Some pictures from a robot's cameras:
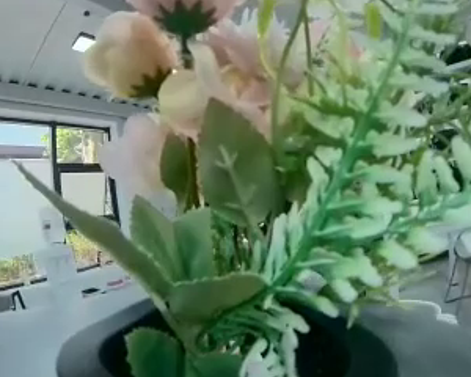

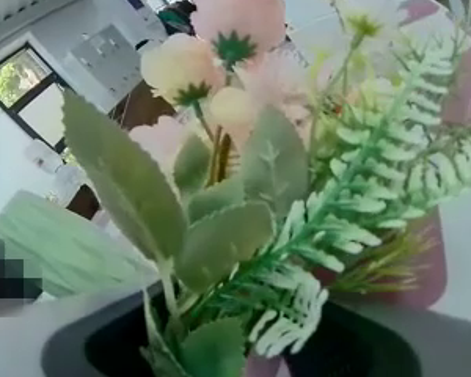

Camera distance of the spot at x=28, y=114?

Approx. 2.56 m

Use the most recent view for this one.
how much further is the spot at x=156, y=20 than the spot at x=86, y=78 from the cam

Approx. 1.20 m

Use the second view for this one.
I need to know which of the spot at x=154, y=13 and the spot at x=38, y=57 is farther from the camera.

The spot at x=154, y=13

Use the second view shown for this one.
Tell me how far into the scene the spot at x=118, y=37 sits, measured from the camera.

Approx. 2.79 m

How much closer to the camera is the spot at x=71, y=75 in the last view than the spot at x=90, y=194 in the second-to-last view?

0.64 m

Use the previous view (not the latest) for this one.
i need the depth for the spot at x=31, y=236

Approx. 2.58 m

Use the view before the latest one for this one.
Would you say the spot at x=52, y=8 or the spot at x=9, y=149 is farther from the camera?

The spot at x=9, y=149

